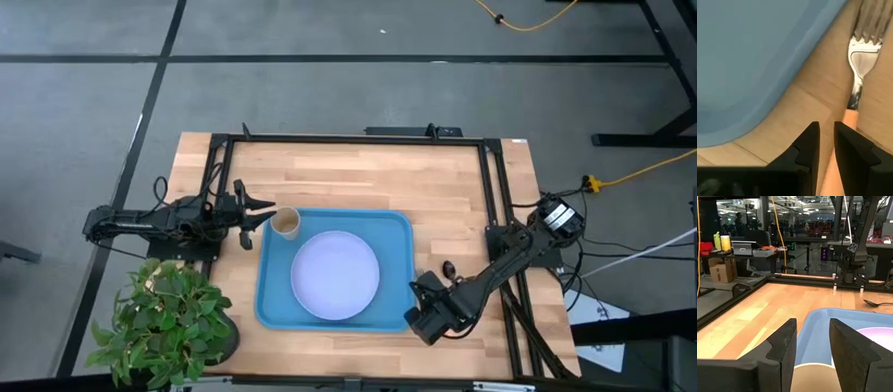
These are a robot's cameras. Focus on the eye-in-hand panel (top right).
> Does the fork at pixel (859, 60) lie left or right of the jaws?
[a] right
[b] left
[a] right
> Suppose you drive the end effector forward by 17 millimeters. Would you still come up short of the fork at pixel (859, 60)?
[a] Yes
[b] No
[a] Yes
